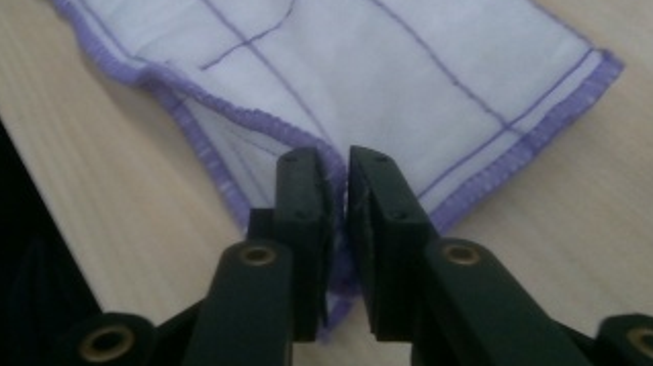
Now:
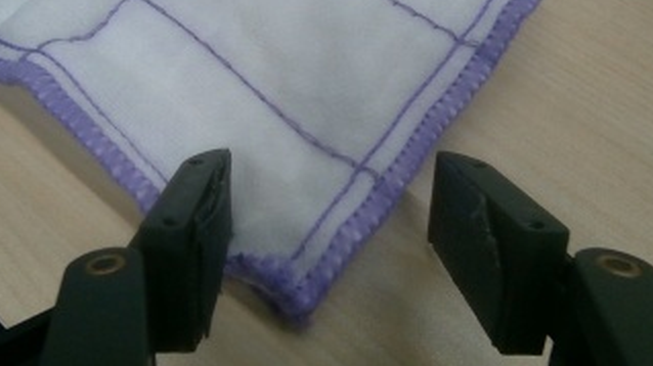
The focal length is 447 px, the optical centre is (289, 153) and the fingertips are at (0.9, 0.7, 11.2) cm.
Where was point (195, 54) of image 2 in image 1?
[284, 97]
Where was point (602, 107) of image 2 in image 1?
[649, 210]
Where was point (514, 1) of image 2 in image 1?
[565, 102]
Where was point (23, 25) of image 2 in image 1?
[157, 50]
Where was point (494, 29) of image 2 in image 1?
[541, 123]
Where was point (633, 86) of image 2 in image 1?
out of view
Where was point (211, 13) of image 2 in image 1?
[303, 68]
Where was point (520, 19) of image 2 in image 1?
[567, 119]
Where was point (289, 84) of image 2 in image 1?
[352, 137]
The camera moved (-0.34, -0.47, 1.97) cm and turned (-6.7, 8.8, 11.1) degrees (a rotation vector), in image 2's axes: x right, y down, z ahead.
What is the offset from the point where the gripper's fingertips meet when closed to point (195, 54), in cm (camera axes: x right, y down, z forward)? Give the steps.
Match in image 1: (284, 97)
Lens distortion: small
Without the rotation = (284, 97) rotated by (6.7, -8.8, -11.1) degrees = (198, 51)
Shift in x = 198 - 195 = 3 px, too small to triangulate
Depth ≈ 12.6 cm
Right of the camera = (x - centre x) · depth / focal length = (195 - 289) · 12.6 / 447 = -2.6 cm
Down from the camera = (y - centre y) · depth / focal length = (54 - 153) · 12.6 / 447 = -2.8 cm
From the fingertips = (right, down, depth) - fingertips = (-2.6, -2.8, 12.6) - (0.9, 0.7, 11.2) = (-3.5, -3.5, 1.4) cm
Would closing now pinch that exact spot? no
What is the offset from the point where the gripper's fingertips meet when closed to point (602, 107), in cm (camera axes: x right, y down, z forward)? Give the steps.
Match in image 1: (649, 210)
Lens distortion: small
Without the rotation = (649, 210) rotated by (6.7, -8.8, -11.1) degrees = (547, 98)
Shift in x = 547 - 602 = -55 px
Pixels from centre = 547 - 289 = 258 px
Depth = (focal length · move right - pixels from centre · move ahead) / shift = (447 · (-0.34) - 258 · 1.97) / (-55) = (-151.98 - 508.26) / (-55) = -660.24 / (-55) = 12.0 cm
Right of the camera = (x - centre x) · depth / focal length = (602 - 289) · 12.0 / 447 = 8.4 cm
Down from the camera = (y - centre y) · depth / focal length = (107 - 153) · 12.0 / 447 = -1.2 cm
From the fingertips = (right, down, depth) - fingertips = (8.4, -1.2, 12.0) - (0.9, 0.7, 11.2) = (7.5, -1.9, 0.8) cm
Would closing now pinch that exact spot? no
